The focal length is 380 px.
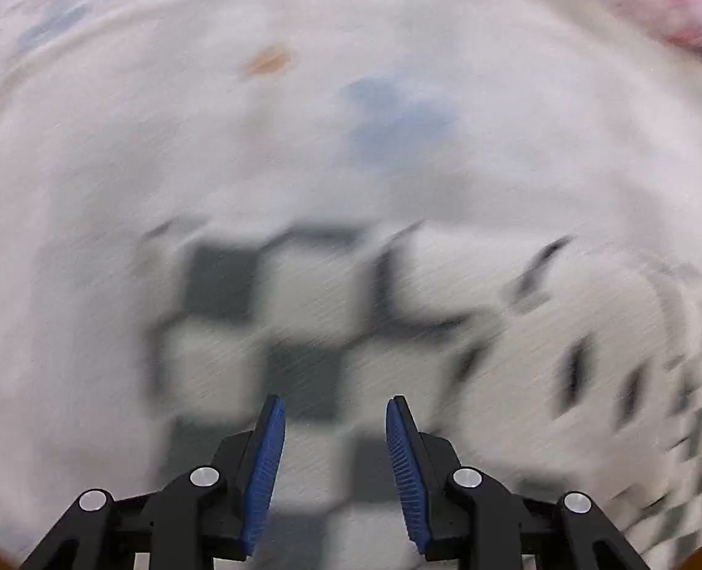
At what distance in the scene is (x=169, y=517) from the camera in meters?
0.059

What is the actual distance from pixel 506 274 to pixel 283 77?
0.690ft

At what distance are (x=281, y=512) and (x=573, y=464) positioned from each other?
0.210 meters

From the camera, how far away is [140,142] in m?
0.231

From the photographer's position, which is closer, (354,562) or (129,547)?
(129,547)

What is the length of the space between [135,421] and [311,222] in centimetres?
17.7

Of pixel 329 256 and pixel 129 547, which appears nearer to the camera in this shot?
pixel 129 547

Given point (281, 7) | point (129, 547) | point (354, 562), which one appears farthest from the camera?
point (281, 7)

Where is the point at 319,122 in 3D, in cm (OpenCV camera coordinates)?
(-2.1, -11.2, 24.1)

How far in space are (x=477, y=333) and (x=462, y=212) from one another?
0.259ft

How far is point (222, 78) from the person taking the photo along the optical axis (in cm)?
24.2

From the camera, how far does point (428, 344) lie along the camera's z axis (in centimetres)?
22.6

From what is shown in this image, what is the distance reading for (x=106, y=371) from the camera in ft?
0.701

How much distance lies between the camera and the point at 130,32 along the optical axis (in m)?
0.249

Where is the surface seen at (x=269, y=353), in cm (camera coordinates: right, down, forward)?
(-4.9, 4.1, 22.0)

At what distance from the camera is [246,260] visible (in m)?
0.225

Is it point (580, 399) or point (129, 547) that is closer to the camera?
point (129, 547)

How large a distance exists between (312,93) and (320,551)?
0.316 meters

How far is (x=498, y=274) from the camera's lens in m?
0.235

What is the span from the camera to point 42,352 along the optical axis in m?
0.212

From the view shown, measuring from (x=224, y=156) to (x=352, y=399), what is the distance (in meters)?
0.178

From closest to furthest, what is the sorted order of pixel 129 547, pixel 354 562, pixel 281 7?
pixel 129 547 → pixel 354 562 → pixel 281 7

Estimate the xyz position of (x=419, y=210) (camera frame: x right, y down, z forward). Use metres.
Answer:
(0.044, -0.048, 0.236)
